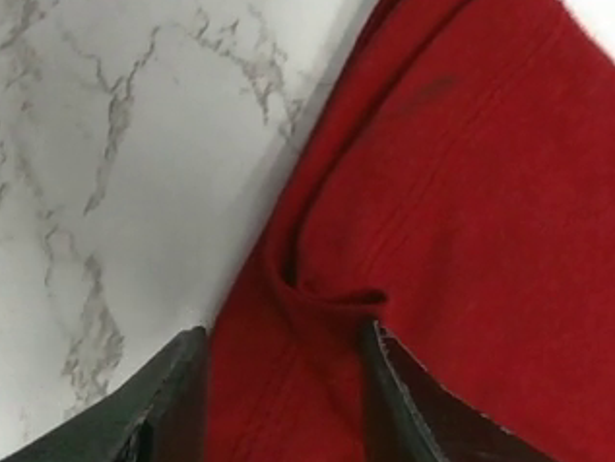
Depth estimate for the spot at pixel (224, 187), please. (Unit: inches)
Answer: Roughly 6.2 in from the viewpoint.
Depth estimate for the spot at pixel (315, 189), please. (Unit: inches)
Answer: Roughly 6.3 in from the viewpoint.
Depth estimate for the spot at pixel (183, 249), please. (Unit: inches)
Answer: Roughly 6.1 in from the viewpoint.
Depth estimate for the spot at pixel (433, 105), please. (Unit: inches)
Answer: Roughly 6.6 in from the viewpoint.
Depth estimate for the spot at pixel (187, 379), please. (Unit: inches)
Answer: Roughly 4.5 in from the viewpoint.
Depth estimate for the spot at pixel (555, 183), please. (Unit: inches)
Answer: Roughly 7.3 in from the viewpoint.
